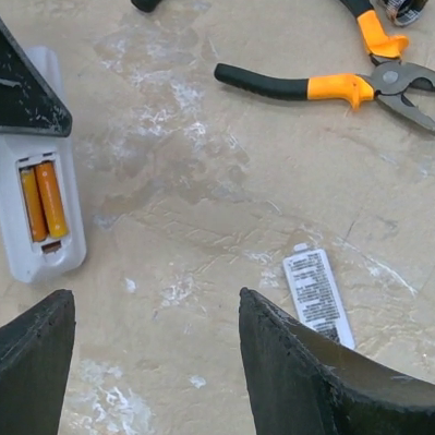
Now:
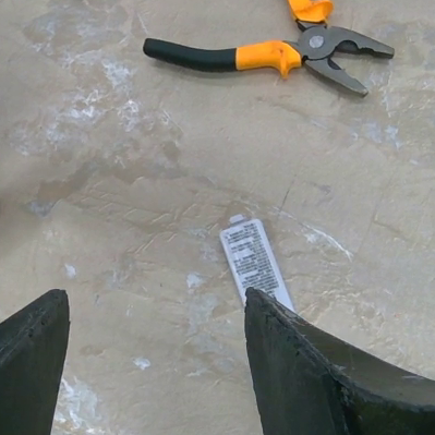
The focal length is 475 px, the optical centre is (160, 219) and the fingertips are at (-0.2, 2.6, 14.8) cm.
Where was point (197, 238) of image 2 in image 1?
[259, 262]
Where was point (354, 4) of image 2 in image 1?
[430, 41]
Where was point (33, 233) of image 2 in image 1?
[95, 246]
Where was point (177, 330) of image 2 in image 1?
[234, 352]
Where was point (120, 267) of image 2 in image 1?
[180, 285]
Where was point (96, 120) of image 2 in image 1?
[163, 139]
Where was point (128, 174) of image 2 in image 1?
[192, 195]
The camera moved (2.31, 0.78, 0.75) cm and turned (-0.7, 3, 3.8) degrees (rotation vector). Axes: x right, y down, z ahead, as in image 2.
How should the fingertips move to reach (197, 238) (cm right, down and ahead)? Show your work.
Match in image 1: (259, 262)
Lens distortion: small
Without the rotation = (259, 262) rotated by (0.7, -3, -3.8) degrees = (236, 250)
Shift in x = 236 - 197 = 39 px
Pixels from centre = 236 - 160 = 76 px
Depth = (focal length · move right - pixels from centre · move ahead) / shift = (475 · 2.31 - 76 · 0.75) / 39 = (1097.25 - 57) / 39 = 1040.25 / 39 = 26.7 cm
Right of the camera = (x - centre x) · depth / focal length = (197 - 160) · 26.7 / 475 = 2.1 cm
Down from the camera = (y - centre y) · depth / focal length = (238 - 219) · 26.7 / 475 = 1.1 cm
Offset = (right, down, depth) - fingertips = (2.1, 1.1, 26.7) - (-0.2, 2.6, 14.8) = (2.3, -1.5, 11.9) cm
Between the fingers? no
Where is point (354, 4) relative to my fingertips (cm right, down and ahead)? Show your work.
Match in image 1: (430, 41)
Lens distortion: small
Without the rotation = (430, 41) rotated by (0.7, -3, -3.8) degrees = (387, 23)
Shift in x = 387 - 354 = 33 px
Pixels from centre = 387 - 160 = 227 px
Depth = (focal length · move right - pixels from centre · move ahead) / shift = (475 · 2.31 - 227 · 0.75) / 33 = (1097.25 - 170.25) / 33 = 927 / 33 = 28.1 cm
Right of the camera ≈ 11.7 cm
Down from the camera ≈ -12.9 cm
Offset = (right, down, depth) - fingertips = (11.7, -12.9, 28.1) - (-0.2, 2.6, 14.8) = (11.9, -15.5, 13.3) cm
Between the fingers? no
